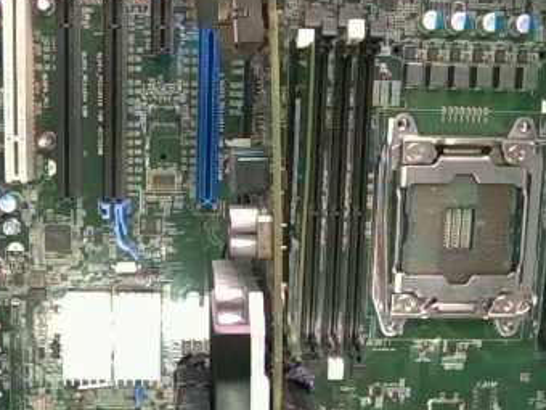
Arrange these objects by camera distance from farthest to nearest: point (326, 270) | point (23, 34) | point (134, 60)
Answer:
point (326, 270) > point (134, 60) > point (23, 34)

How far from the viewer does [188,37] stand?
0.893ft

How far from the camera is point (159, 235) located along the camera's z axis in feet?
0.93

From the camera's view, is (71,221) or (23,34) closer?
(23,34)

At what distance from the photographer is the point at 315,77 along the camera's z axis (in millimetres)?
278

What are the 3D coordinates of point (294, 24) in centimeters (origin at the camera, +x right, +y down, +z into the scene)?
(0.9, -7.9, 27.7)

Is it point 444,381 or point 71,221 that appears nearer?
point 71,221

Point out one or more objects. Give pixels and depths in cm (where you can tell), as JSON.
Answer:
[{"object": "gpu", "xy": [240, 299]}, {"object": "motherboard", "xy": [100, 336], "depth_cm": 28.4}]

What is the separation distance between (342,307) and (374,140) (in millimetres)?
78

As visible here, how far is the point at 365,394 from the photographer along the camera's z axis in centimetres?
30.8

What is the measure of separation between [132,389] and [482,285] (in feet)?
0.56

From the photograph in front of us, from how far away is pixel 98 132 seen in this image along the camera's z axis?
0.27 meters

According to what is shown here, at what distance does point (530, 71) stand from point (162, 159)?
0.552 ft

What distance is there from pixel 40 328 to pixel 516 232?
8.80 inches

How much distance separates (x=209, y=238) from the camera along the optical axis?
0.29m

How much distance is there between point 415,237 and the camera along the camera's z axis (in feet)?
0.97

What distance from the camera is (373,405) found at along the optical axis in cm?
31.0

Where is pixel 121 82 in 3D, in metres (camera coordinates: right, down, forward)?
(-0.066, -0.053, 0.271)
